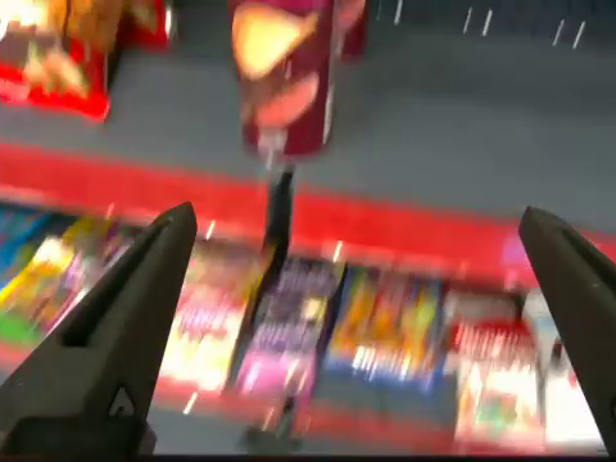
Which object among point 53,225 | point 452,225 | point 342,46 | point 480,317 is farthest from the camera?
point 53,225

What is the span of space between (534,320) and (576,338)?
61.8 cm

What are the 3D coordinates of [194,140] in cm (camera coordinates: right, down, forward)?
(-8.5, -6.7, 32.2)

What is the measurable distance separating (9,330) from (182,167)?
57.0 cm

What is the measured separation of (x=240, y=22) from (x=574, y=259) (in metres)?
0.220

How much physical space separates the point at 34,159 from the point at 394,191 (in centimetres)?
26.1

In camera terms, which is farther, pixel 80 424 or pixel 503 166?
pixel 503 166

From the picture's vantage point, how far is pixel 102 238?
0.776 meters

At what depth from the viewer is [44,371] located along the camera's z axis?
0.073 m

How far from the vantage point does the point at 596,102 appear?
0.379m

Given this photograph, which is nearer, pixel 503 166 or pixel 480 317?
pixel 503 166

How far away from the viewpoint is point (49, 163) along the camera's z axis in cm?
31.4

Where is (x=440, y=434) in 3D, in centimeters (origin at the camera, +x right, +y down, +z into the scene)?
(18.8, 28.8, 57.8)

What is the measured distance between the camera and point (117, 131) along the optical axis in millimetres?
328

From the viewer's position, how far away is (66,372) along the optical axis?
7.3 centimetres

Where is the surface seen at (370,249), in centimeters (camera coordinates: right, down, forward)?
(4.3, 1.3, 28.9)

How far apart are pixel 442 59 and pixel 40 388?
44.5 cm

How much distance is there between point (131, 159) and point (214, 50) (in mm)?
164

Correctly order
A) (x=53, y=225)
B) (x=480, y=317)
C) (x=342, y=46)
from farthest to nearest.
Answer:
(x=53, y=225) → (x=480, y=317) → (x=342, y=46)

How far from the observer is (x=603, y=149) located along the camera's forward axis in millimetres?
329

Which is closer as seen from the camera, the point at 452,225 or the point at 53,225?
the point at 452,225

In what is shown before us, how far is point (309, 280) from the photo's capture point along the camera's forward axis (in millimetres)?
707

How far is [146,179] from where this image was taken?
30.8 centimetres
